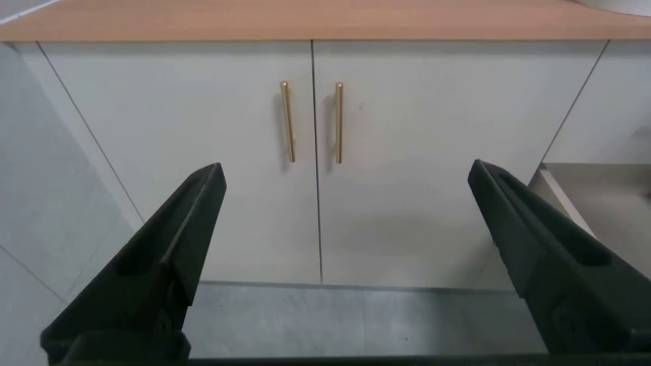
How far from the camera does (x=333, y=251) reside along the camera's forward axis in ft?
2.729

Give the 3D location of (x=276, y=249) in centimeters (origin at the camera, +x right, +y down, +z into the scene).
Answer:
(-12.0, 15.8, 82.8)

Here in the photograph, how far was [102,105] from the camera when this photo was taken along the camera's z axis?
1.771 feet

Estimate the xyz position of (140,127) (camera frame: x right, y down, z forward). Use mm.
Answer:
(-316, -101, 569)

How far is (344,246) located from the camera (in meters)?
0.816

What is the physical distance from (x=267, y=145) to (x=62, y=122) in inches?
13.81

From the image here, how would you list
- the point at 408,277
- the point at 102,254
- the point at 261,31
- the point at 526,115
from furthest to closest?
the point at 408,277 → the point at 102,254 → the point at 526,115 → the point at 261,31

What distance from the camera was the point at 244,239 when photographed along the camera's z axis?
2.609ft

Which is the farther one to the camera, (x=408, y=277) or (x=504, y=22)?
(x=408, y=277)

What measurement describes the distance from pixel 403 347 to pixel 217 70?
854 millimetres

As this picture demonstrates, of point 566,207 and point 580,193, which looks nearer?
point 566,207

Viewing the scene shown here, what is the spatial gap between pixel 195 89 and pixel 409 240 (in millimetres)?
562

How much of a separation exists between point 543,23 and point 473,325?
82.8 cm

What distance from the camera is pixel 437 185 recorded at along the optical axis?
25.91 inches

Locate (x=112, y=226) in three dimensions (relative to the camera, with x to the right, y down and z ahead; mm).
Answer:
(-451, 86, 700)

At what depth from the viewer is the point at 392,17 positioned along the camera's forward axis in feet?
1.549

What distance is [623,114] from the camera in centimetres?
54.2

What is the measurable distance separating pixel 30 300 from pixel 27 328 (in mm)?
44

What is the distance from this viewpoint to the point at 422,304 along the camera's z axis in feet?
3.324

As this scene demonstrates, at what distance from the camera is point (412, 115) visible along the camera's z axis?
21.46 inches

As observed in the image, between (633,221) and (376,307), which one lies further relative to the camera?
(376,307)

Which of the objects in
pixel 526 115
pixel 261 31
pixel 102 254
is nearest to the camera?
pixel 261 31

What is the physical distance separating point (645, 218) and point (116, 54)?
1074mm
